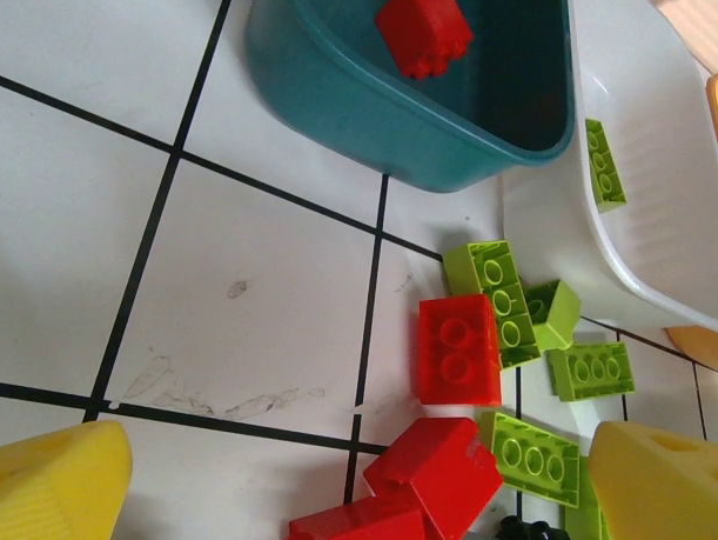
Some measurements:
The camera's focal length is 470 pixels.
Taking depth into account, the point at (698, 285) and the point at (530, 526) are 8.1 in apart.
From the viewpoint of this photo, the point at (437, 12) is 9.8 in away.
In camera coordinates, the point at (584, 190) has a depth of 8.6 in.
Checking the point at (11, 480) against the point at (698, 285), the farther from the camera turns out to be the point at (698, 285).
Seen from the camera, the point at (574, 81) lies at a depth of 9.5 in.
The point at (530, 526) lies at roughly 8.1 in from the camera.
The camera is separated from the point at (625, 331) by 12.8 in.
